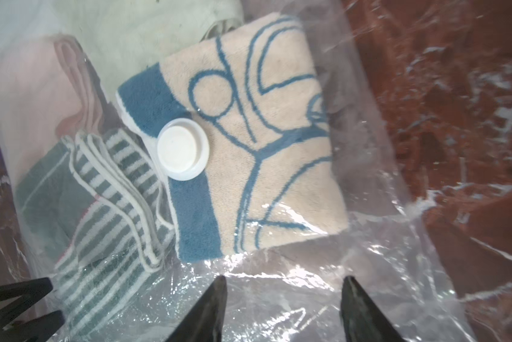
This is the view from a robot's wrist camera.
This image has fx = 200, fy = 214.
Q1. To pick up the round valve cap at (x=181, y=148), how wide is it across (cm)?
A1. 4.2 centimetres or so.

Q2. What's the depth to the blue-patterned towel at (x=266, y=142) (cm)?
A2. Somewhere near 15.7 centimetres.

